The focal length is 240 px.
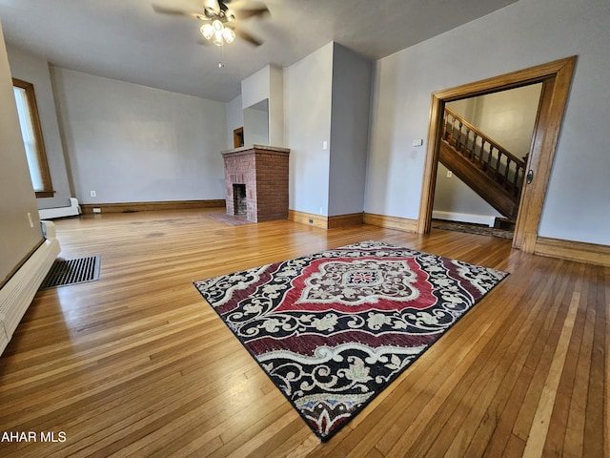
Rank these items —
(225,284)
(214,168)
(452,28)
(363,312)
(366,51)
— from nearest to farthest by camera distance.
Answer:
1. (363,312)
2. (225,284)
3. (452,28)
4. (366,51)
5. (214,168)

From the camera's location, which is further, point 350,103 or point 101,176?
point 101,176

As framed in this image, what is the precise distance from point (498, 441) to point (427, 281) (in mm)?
1231

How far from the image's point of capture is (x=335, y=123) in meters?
3.67

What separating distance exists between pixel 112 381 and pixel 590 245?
12.9 feet

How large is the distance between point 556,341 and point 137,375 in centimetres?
202

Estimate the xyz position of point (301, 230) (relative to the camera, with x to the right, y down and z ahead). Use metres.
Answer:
(-0.05, 0.02, 3.75)

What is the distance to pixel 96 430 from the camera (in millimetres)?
749

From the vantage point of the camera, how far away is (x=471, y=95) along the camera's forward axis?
121 inches

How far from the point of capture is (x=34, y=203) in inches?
79.3

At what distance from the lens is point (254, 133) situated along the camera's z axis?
563cm

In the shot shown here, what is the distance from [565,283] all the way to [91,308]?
3.47 m

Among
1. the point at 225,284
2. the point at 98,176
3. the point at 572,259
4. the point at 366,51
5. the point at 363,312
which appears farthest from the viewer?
the point at 98,176

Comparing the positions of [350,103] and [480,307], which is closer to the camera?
[480,307]

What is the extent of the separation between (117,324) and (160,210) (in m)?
5.23

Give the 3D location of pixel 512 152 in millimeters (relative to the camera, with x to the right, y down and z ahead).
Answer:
(4304, -1593, 4883)

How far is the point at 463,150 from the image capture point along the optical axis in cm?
500

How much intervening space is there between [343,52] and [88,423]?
14.8 feet

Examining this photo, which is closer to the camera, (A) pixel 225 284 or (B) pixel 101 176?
(A) pixel 225 284

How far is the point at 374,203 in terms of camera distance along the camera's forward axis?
13.9ft

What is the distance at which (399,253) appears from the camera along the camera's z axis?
8.56ft

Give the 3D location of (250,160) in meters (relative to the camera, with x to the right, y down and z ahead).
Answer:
(-0.99, -1.24, 4.26)

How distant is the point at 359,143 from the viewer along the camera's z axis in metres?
4.06
